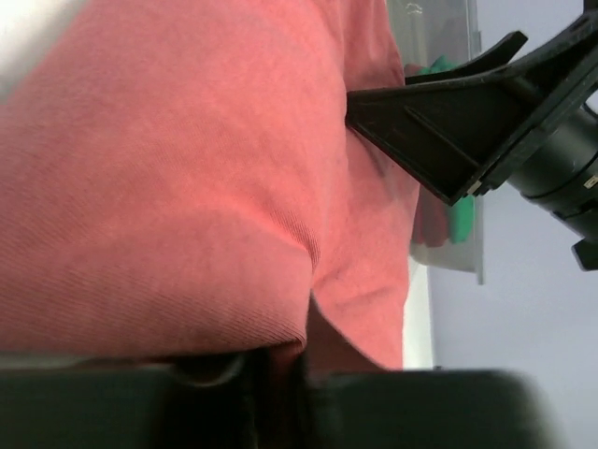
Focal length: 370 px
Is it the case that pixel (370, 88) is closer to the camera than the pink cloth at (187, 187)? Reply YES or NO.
NO.
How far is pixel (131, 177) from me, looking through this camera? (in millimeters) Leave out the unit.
79
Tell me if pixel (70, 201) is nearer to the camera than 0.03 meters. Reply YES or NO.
NO.
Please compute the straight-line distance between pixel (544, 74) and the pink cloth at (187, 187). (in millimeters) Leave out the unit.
164
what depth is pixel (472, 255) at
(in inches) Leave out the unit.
18.2
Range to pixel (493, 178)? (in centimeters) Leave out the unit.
19.2
